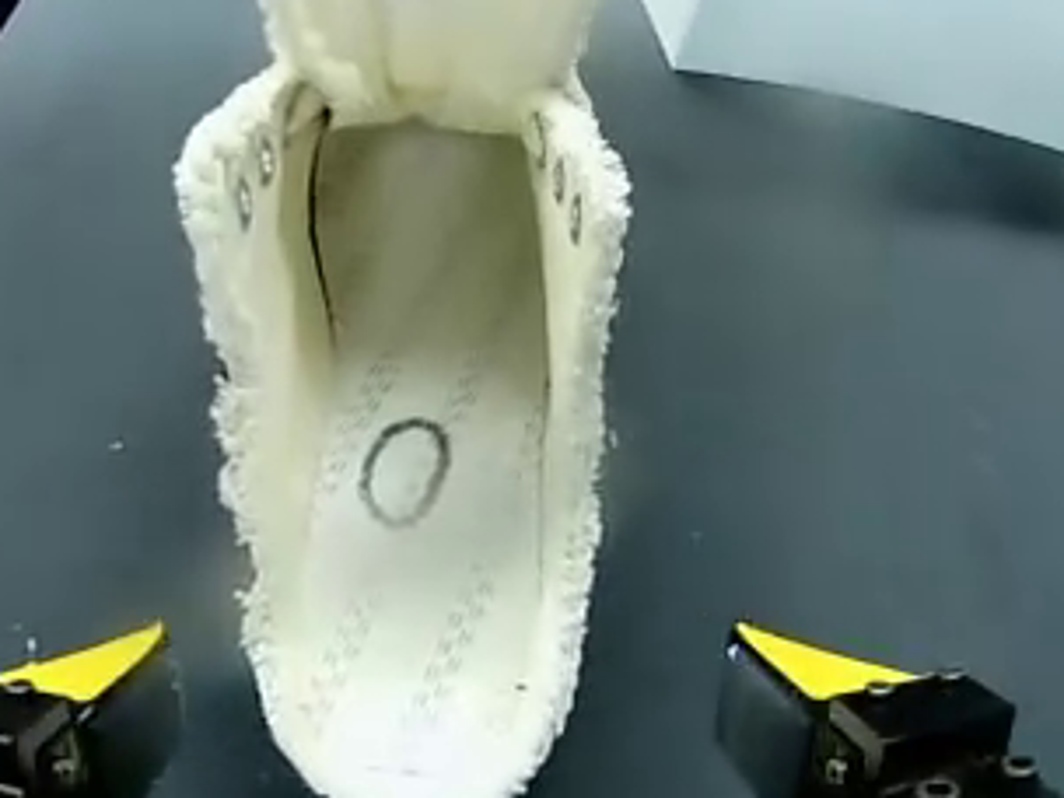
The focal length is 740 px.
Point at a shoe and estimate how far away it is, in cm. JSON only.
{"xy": [400, 362], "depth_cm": 21.4}
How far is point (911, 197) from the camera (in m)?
0.289
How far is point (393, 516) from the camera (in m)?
0.190
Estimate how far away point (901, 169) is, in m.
0.297
